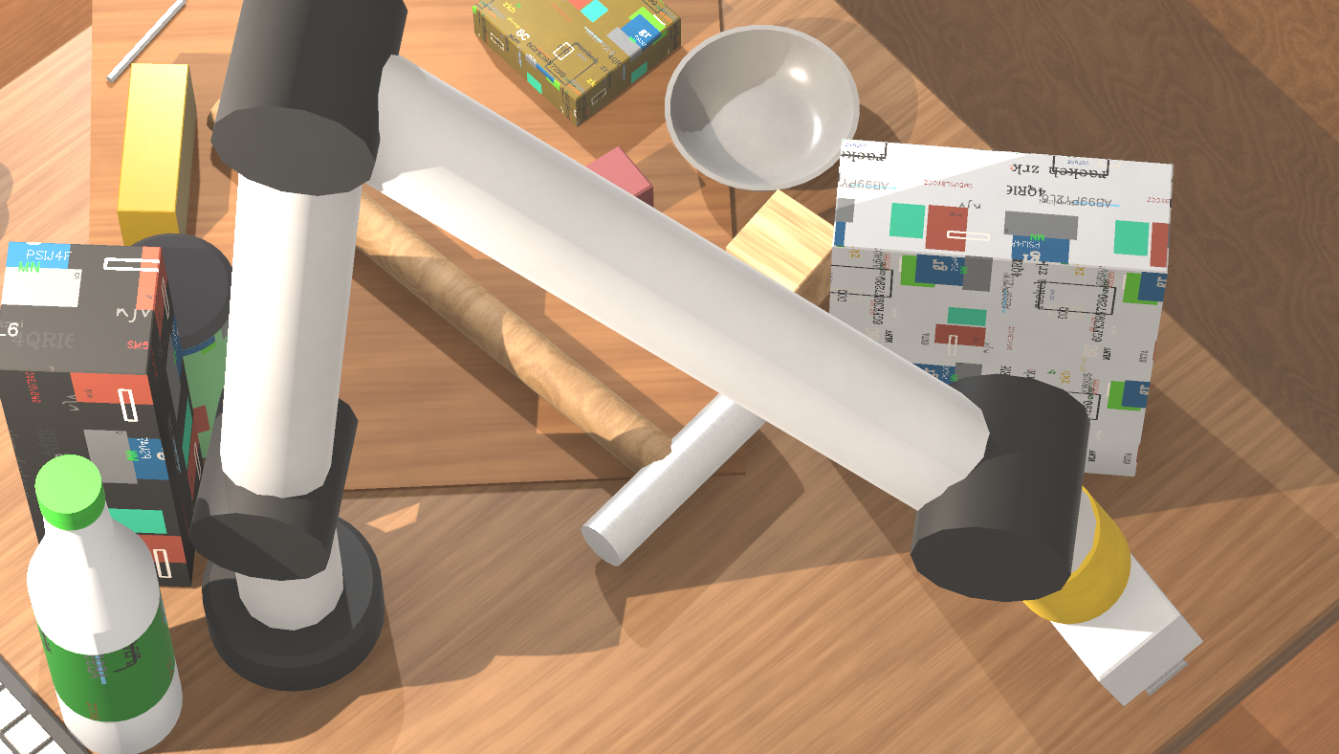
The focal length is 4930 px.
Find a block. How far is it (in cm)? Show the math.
Position in the image: (157, 151)
Endpoints: (123, 151), (191, 158)
Size in pixels = sqrt((191 - 123)^2 + (158 - 151)^2) = 68 px
Physical size: about 3.6 cm
Depth = focal length * physical size / size in pixels = 4930 * 3.6 / 68 = 261.0 cm
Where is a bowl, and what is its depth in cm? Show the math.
Position in the image: (761, 107)
Endpoints: (665, 108), (859, 108)
Size in pixels = 859 - 665 = 194 px
Physical size: about 10.1 cm
Depth = focal length * physical size / size in pixels = 4930 * 10.1 / 194 = 256.7 cm
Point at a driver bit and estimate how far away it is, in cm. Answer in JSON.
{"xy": [145, 40], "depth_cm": 260.9}
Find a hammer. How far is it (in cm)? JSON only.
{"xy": [565, 388], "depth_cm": 248.3}
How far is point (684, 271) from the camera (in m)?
2.02
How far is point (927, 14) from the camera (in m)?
3.12
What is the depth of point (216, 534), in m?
2.30
